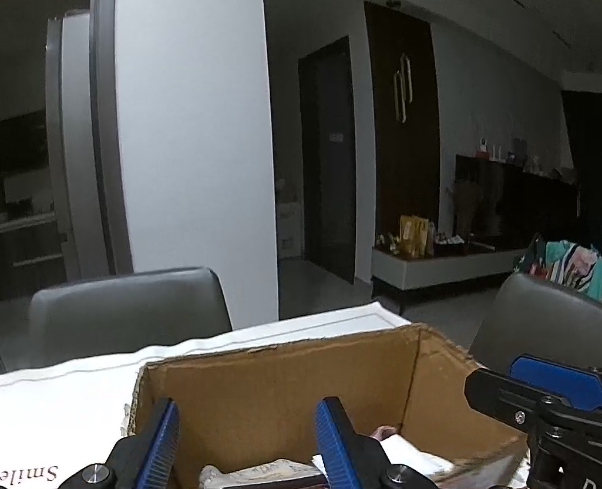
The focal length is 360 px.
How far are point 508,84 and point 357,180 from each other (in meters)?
2.148

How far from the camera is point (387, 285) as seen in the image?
8.468ft

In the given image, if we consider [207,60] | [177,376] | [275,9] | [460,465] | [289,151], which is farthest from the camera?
[289,151]

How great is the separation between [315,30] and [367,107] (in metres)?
1.092

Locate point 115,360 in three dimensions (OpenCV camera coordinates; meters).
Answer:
(-0.288, 0.175, 0.487)

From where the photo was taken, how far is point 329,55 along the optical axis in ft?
9.423

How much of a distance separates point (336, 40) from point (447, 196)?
1.580 meters

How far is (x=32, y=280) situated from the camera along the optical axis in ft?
8.421

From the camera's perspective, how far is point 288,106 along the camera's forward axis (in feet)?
11.575

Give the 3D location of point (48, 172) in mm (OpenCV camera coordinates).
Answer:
(-2254, -784, 2700)

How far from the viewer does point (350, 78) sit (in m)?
2.674

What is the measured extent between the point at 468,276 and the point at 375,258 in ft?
2.531

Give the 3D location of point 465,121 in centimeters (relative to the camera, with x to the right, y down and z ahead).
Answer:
(146.1, -113.3, 284.0)

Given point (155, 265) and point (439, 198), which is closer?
point (155, 265)

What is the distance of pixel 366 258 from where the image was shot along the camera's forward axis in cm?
280.1

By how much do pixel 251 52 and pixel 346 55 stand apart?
166.2cm

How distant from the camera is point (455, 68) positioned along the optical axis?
8.913ft

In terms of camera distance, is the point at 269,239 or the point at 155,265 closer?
the point at 155,265

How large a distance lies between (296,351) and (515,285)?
1.547ft

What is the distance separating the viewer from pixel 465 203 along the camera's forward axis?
2.646 m

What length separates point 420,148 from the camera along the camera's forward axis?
2.654 metres

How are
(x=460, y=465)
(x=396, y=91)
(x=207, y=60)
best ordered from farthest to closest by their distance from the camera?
(x=396, y=91) → (x=207, y=60) → (x=460, y=465)

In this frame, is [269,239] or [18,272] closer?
[269,239]
